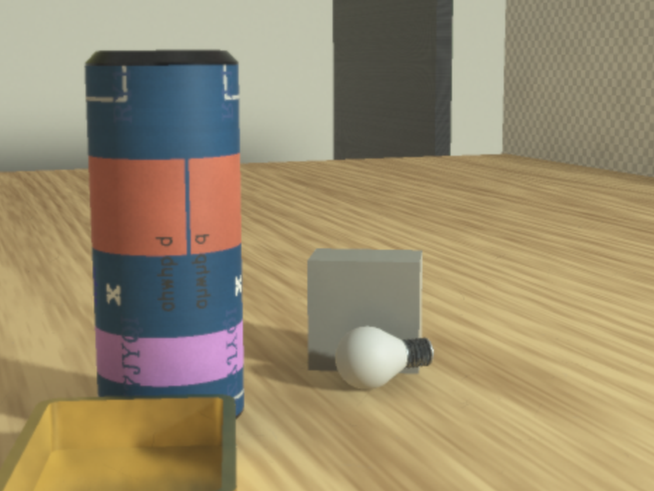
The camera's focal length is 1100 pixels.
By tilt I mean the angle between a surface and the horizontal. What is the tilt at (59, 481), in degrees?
0

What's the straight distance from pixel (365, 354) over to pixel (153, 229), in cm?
11

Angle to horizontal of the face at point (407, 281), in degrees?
90

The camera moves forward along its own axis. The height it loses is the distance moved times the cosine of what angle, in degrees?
80

